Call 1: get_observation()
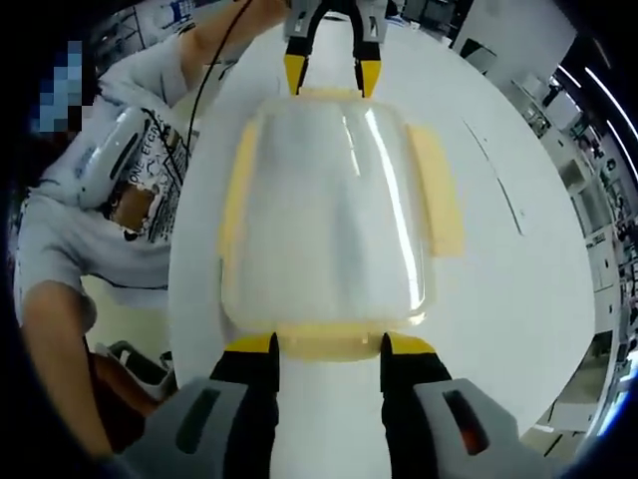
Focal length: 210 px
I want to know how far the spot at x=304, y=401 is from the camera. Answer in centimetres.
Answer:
17.9
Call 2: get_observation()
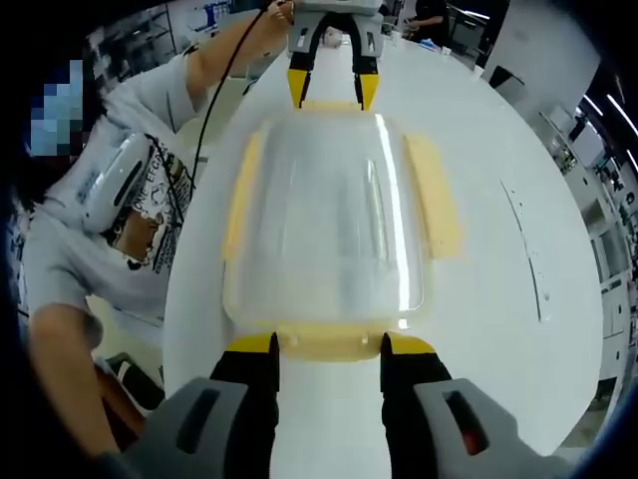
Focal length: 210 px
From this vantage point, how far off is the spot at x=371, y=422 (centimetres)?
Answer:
16.6
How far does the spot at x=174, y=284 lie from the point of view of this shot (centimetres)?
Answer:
21.5
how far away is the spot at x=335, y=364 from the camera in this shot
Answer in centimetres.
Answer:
19.4
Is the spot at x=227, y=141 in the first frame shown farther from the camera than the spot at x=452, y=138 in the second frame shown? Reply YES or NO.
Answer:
NO
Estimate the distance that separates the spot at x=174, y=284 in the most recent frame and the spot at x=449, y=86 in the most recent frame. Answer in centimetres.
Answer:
99.8
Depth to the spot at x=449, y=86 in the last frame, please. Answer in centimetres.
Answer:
54.7
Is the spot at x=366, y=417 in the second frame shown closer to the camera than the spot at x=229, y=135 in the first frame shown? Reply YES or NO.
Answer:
YES
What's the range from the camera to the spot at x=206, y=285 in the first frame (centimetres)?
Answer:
20.9
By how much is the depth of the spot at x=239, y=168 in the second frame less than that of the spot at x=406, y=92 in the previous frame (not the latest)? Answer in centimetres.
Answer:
9.1
